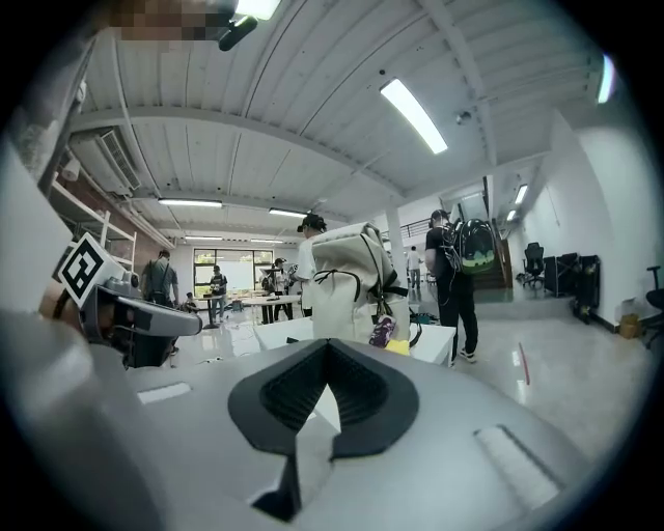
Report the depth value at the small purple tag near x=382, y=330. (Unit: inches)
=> 14.8 in.
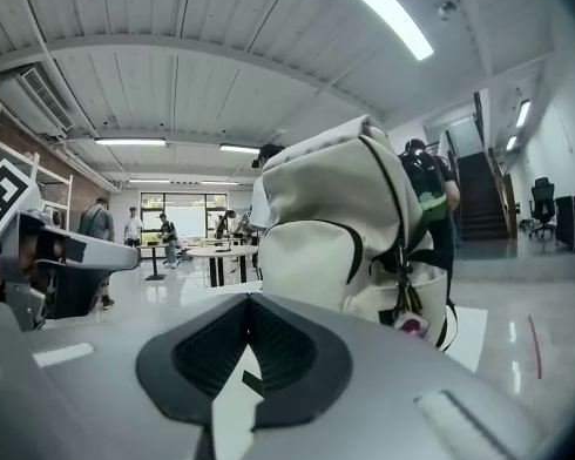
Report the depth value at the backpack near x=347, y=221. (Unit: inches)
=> 10.2 in.
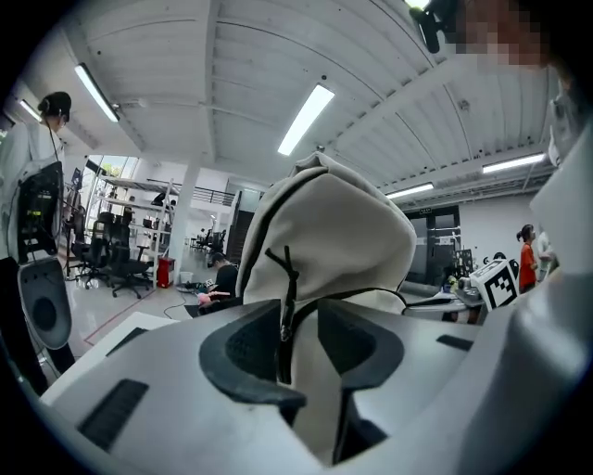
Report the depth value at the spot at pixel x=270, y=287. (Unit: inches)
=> 5.2 in.
